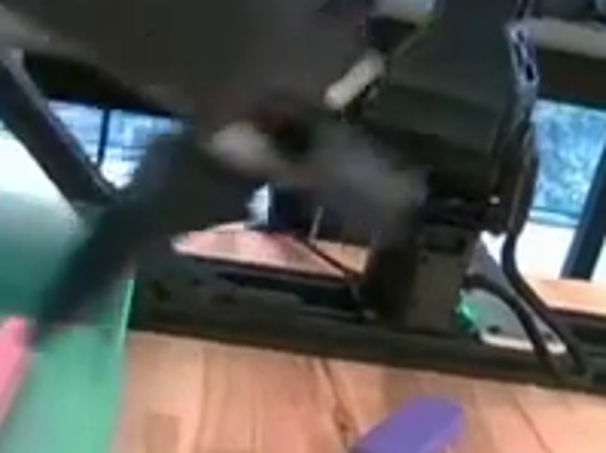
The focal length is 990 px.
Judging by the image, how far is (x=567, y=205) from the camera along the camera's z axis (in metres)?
3.03

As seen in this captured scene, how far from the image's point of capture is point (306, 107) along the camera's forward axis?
0.830ft

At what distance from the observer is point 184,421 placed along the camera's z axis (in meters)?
0.45

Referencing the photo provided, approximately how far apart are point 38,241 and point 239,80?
11.96 inches

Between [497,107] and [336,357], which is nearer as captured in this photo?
[497,107]

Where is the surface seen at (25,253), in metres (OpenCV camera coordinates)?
(-0.141, 0.014, 0.490)

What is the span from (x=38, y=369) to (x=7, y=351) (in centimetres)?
3.0

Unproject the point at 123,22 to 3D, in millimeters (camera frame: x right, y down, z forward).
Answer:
(-38, -43, 210)

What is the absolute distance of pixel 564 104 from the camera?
0.99m

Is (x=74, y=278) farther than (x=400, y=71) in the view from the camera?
No

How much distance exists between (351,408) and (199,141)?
10.71 inches

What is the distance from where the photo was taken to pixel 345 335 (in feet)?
1.80

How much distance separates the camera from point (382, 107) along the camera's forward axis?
1.632 feet

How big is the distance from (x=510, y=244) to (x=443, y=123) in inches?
3.52

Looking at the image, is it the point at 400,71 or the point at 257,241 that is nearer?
the point at 400,71

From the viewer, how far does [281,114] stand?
0.826 ft

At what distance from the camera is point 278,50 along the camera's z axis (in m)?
0.21
